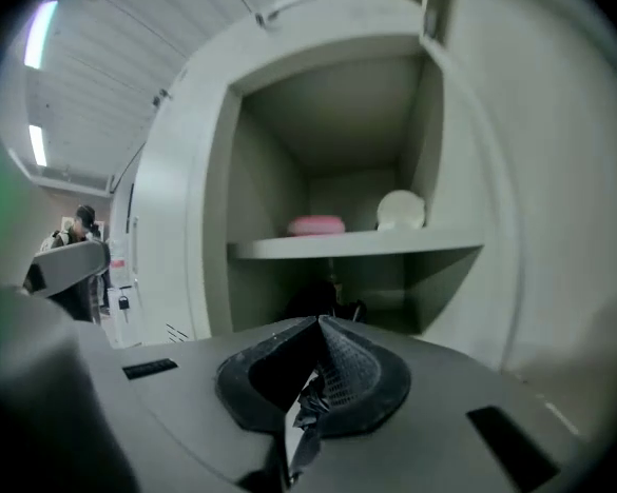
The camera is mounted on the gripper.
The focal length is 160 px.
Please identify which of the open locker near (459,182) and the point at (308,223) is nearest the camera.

open locker near (459,182)

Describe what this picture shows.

A gripper is in front of an open, pale locker with a pink item and a round whitish item on its shelf, while a person is visible in the background on the left.

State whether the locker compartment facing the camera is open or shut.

The locker compartment is open.

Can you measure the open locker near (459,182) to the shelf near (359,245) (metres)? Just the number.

0.147

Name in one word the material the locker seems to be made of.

Metal

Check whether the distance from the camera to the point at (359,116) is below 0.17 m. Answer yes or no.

No

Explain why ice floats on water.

Ice floats because it is less dense than liquid water.

